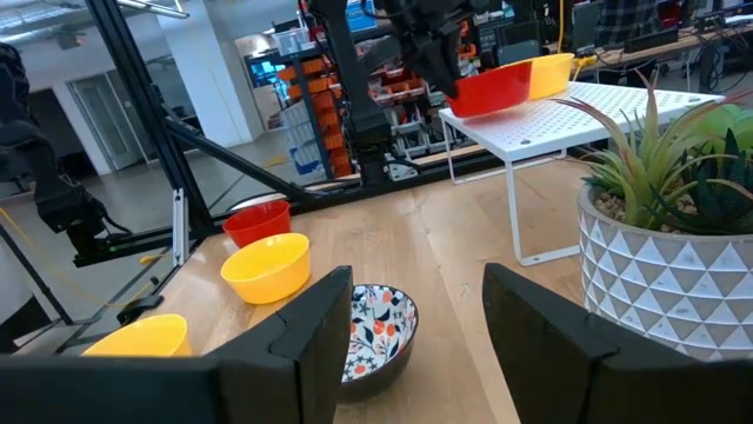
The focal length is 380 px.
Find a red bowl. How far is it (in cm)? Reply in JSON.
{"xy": [492, 92], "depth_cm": 47.2}
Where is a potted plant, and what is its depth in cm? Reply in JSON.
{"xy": [665, 200], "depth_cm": 22.1}
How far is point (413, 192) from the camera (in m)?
0.72
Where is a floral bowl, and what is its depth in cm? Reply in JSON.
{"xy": [382, 307], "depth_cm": 34.4}
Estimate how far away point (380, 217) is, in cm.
65.0
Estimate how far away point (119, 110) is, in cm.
422.6
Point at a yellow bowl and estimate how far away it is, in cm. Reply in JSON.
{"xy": [265, 260], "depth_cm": 55.0}
